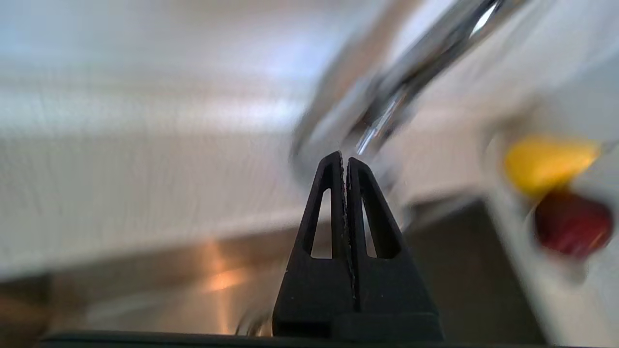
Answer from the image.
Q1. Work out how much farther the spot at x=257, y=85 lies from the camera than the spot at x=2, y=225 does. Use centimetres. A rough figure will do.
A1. 9

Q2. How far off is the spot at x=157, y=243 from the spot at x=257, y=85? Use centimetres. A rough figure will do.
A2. 15

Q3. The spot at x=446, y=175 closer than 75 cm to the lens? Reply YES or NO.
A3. YES.

